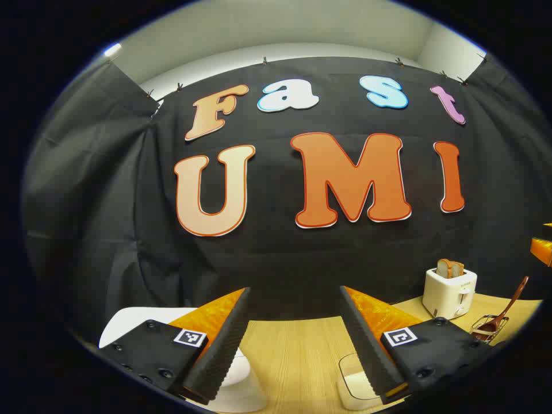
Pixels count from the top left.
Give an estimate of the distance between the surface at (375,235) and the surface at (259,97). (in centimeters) About 70 centimeters
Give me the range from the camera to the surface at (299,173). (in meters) About 0.49 meters
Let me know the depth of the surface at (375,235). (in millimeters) About 458 millimeters
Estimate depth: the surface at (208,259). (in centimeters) About 55 centimeters
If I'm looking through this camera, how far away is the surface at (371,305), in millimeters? About 100 millimeters
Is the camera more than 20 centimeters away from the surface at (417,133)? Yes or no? Yes
